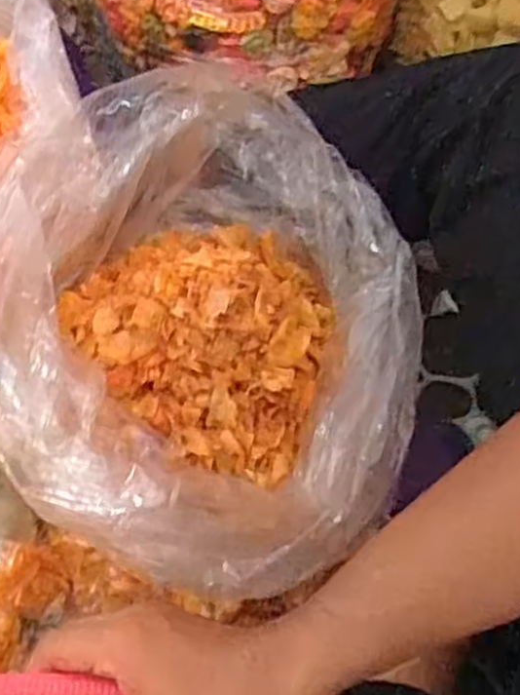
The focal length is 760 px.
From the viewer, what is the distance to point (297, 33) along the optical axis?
78.9cm

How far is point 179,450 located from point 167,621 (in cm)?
16.8

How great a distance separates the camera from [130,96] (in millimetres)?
532

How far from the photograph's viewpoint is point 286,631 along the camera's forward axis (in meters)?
0.411

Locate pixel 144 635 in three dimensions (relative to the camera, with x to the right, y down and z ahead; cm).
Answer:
(-6.2, 15.2, 40.3)

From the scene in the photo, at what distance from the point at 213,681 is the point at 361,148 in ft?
1.674

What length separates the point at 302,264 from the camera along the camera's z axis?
0.710m

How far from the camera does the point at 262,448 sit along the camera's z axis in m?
0.586

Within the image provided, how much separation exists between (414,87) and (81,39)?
47.1 cm

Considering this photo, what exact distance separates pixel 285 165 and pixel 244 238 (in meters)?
0.079

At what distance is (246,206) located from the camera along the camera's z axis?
0.726m

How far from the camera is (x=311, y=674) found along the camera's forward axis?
15.89 inches

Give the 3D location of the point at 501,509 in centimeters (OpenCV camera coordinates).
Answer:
(13.0, 8.8, 43.1)

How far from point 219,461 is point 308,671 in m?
0.194

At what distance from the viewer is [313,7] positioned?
2.523ft

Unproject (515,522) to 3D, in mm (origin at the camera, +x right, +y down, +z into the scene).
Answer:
(137, 94, 427)

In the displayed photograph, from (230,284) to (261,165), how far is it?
159 millimetres

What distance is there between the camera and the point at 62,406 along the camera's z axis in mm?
510
